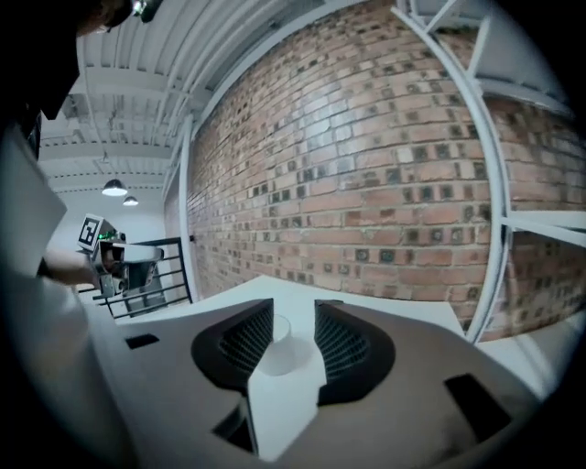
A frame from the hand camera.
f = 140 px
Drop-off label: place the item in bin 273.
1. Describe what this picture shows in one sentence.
A fisheye view from a gripper shows its two black fingers around a small pale object on a white surface, with a brick wall behind and a metal railing and hanging lamps off to the left.
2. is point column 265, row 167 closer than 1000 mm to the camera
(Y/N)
Y
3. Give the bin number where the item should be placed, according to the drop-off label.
The item should go in bin 273.
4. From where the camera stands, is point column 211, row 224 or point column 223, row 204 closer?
point column 223, row 204
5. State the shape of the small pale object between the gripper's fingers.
Roughly cylindrical.
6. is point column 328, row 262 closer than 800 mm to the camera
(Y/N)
Y
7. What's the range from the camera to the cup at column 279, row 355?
191 mm
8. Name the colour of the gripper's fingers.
The gripper's fingers are black.
